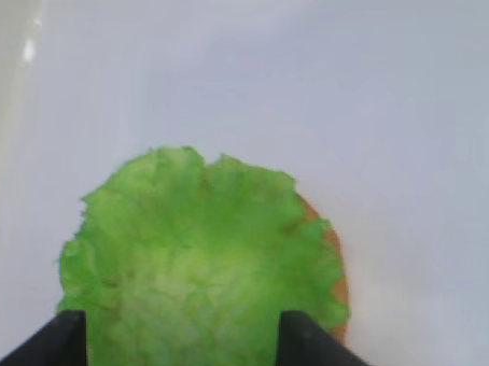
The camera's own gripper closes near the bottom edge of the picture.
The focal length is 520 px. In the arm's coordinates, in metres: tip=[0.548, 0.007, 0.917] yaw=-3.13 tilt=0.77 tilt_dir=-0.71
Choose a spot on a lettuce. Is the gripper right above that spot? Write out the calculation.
Lettuce: pixel (196, 312)
Going straight down, the gripper lands at: (249, 340)
Offset right in the picture ≈ -0.014 m
Offset up in the picture ≈ 0.008 m
Picture right, in the arm's axes = (cos(yaw), sin(yaw)) = (cos(-3.13), sin(-3.13)) = (-1.000, -0.012)
Picture up, in the arm's axes = (-sin(yaw), cos(yaw)) = (0.012, -1.000)
Move = offset right × picture right + offset up × picture up = -0.014 × (-1.000, -0.012) + 0.008 × (0.012, -1.000) = (0.014, -0.008) m
New position = tip + move = (0.548, 0.007) + (0.014, -0.008) = (0.562, -0.001) m
Distance to move = √(0.014² + (-0.008)²) = 0.016 m
Lined up (within 0.02 m)? 0.016 < 0.02, so yes
